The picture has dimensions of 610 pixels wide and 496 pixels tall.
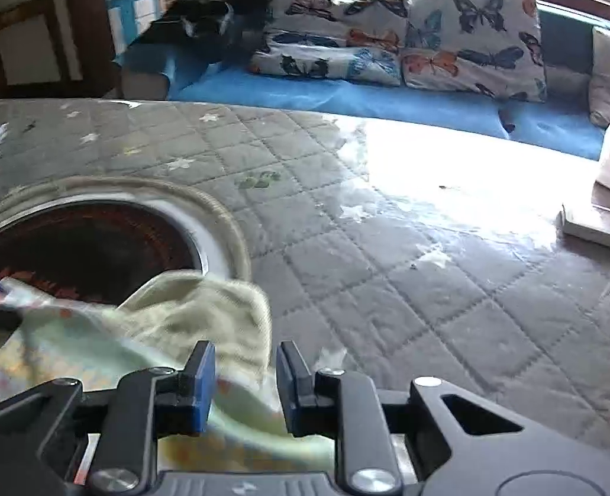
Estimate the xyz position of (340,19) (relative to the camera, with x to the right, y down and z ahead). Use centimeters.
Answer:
(16.8, -92.1, 161.7)

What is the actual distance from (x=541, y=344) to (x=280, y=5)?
1.814m

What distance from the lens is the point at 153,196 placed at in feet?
1.220

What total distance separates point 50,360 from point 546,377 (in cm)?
28.5

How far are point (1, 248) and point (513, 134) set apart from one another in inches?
53.09

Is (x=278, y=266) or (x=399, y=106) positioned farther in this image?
(x=399, y=106)

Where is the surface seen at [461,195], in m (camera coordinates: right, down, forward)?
(0.139, -0.045, 0.369)

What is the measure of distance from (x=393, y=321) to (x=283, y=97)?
126.2 cm

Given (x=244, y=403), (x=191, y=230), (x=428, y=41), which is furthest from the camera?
(x=428, y=41)

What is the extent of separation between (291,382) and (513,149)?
0.440 metres

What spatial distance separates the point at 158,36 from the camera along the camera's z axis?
136.0 cm

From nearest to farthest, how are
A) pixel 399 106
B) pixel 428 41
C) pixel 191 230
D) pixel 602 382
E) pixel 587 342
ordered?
pixel 602 382 → pixel 587 342 → pixel 191 230 → pixel 399 106 → pixel 428 41

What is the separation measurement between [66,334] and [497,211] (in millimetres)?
338

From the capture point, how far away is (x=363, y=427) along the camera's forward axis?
73 millimetres

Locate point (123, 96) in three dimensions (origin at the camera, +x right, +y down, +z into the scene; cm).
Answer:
(-64.2, -55.2, 142.5)

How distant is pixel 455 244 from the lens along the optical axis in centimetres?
31.7

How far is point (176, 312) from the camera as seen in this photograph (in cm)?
23.9

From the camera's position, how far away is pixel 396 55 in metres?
1.593

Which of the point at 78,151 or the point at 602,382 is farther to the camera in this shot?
the point at 78,151

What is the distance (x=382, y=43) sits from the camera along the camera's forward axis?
5.272ft

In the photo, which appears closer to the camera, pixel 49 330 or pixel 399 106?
pixel 49 330

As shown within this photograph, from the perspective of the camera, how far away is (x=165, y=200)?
0.366 meters

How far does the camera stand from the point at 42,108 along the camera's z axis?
0.575m
